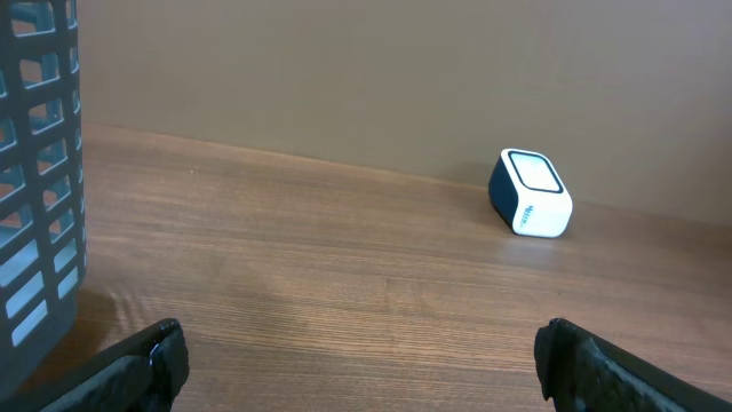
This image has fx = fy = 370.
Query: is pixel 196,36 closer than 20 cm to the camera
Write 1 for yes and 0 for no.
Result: 0
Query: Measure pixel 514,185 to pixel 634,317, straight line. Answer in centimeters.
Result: approx 21 cm
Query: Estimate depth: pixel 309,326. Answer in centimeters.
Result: 32 cm, roughly.
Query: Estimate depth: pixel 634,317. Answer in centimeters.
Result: Depth: 42 cm.
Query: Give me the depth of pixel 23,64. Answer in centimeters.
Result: Around 17 cm.
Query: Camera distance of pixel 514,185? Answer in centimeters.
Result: I'd estimate 53 cm.
